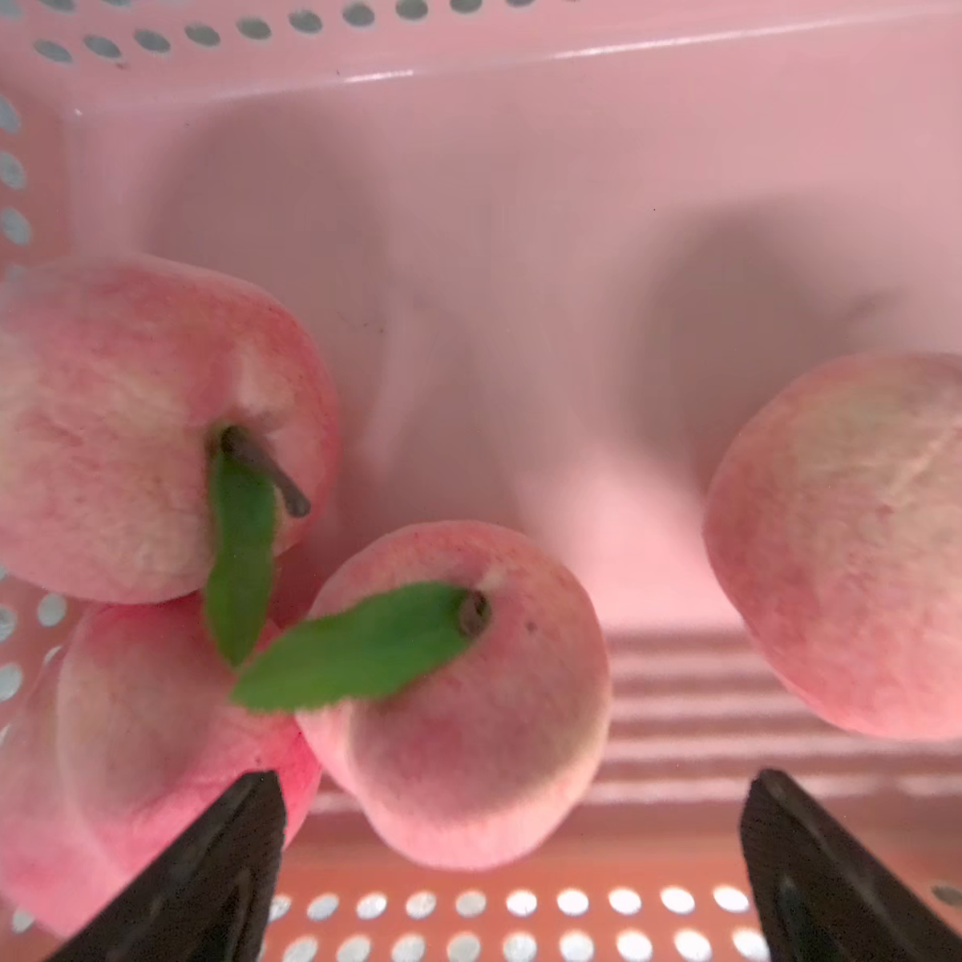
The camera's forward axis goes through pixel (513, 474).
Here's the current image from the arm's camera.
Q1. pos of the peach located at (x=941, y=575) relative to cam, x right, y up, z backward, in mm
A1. [80, -15, -99]

